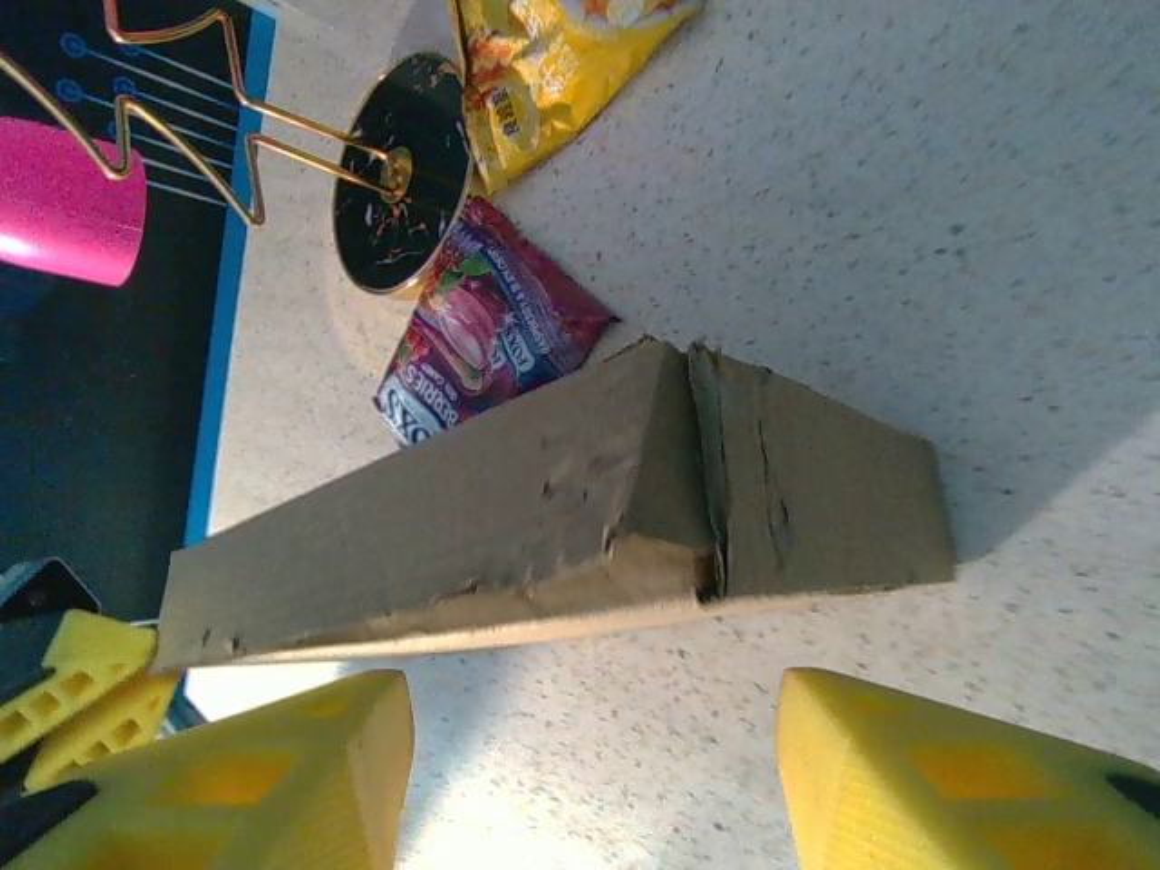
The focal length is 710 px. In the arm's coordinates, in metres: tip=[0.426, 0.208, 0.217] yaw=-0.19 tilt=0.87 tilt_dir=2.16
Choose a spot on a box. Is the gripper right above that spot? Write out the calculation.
Box: at (546, 526)
Going straight down, the gripper lands at: (966, 587)
Gap right in the image: about -0.038 m
Gap up in the image: about 0.023 m
Image right, in the arm's axes = (cos(yaw), sin(yaw)) = (cos(-0.19), sin(-0.19)) = (0.982, -0.189)
Image up, in the arm's axes = (-sin(yaw), cos(yaw)) = (0.189, 0.982)
Move = gap right * image right + gap up * image up = -0.038 * (0.982, -0.189) + 0.023 * (0.189, 0.982) = (-0.033, 0.030) m
New position = tip + move = (0.426, 0.208) + (-0.033, 0.030) = (0.393, 0.238) m
Distance to move = sqrt((-0.033)^2 + 0.030^2) = 0.045 m
Lined up (within 0.02 m)? 0.045 >= 0.02, so no
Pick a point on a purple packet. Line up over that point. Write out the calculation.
Purple packet: at (481, 347)
Going straight down, the gripper lands at: (966, 587)
Gap right in the image: about -0.219 m
Gap up in the image: about 0.118 m
Image right, in the arm's axes = (cos(yaw), sin(yaw)) = (cos(-0.19), sin(-0.19)) = (0.982, -0.189)
Image up, in the arm's axes = (-sin(yaw), cos(yaw)) = (0.189, 0.982)
Move = gap right * image right + gap up * image up = -0.219 * (0.982, -0.189) + 0.118 * (0.189, 0.982) = (-0.193, 0.157) m
New position = tip + move = (0.426, 0.208) + (-0.193, 0.157) = (0.233, 0.365) m
Distance to move = sqrt((-0.193)^2 + 0.157^2) = 0.249 m
Lined up before the move (within 0.02 m)? 0.249 >= 0.02, so no
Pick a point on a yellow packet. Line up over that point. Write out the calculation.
Yellow packet: at (546, 62)
Going straight down, the gripper lands at: (966, 587)
Gap right in the image: about -0.175 m
Gap up in the image: about 0.265 m
Image right, in the arm's axes = (cos(yaw), sin(yaw)) = (cos(-0.19), sin(-0.19)) = (0.982, -0.189)
Image up, in the arm's axes = (-sin(yaw), cos(yaw)) = (0.189, 0.982)
Move = gap right * image right + gap up * image up = -0.175 * (0.982, -0.189) + 0.265 * (0.189, 0.982) = (-0.122, 0.293) m
New position = tip + move = (0.426, 0.208) + (-0.122, 0.293) = (0.304, 0.501) m
Distance to move = sqrt((-0.122)^2 + 0.293^2) = 0.317 m
Lined up before the move (within 0.02 m)? 0.317 >= 0.02, so no
